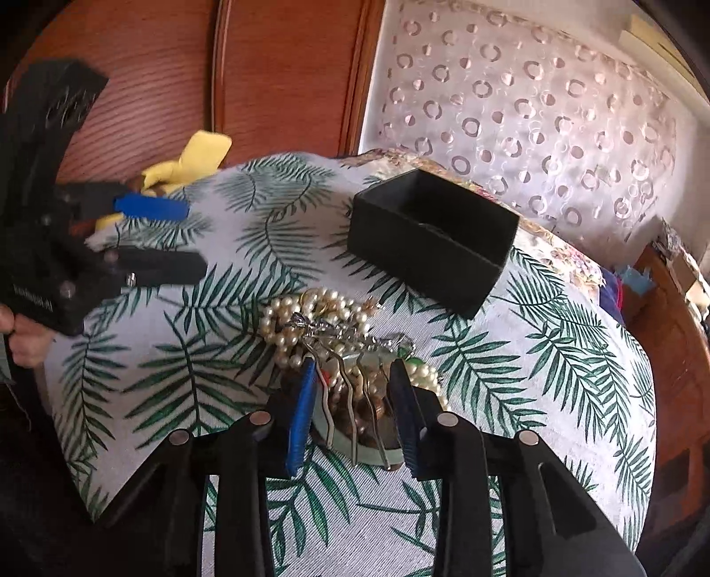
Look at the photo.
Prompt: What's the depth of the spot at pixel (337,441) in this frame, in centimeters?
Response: 11.2 centimeters

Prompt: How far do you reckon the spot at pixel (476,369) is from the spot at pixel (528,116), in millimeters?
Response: 1971 millimeters

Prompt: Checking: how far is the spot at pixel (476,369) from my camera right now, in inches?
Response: 6.9 inches

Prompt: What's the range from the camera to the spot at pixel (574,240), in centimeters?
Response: 147.2 centimeters

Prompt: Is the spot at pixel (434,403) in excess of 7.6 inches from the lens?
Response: no

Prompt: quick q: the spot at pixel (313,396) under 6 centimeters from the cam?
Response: no

